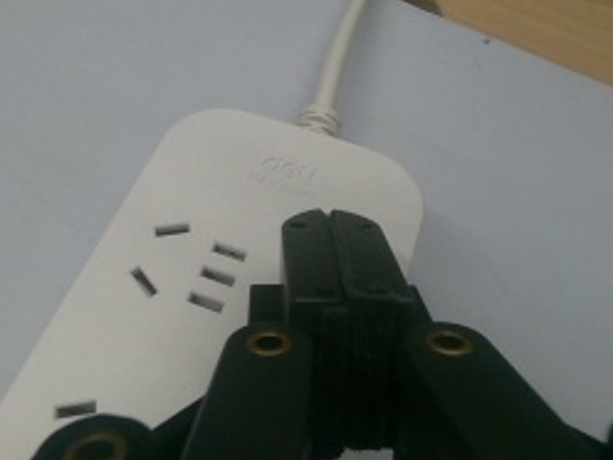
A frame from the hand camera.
From the camera's point of view, is the spot at (463,58) or the spot at (587,345) farther away?
A) the spot at (463,58)
B) the spot at (587,345)
A
From the camera's point of view, is the spot at (446,186) or the spot at (280,367) farther away?
A) the spot at (280,367)
B) the spot at (446,186)
B
From the camera's point of view, is the spot at (169,377) or the spot at (342,8) farther away?
A) the spot at (169,377)
B) the spot at (342,8)
B
Estimate the distance that separates the spot at (287,80) and the spot at (342,8).
A) 1.3 cm
B) 2.9 cm
C) 1.9 cm
D) 4.4 cm
D
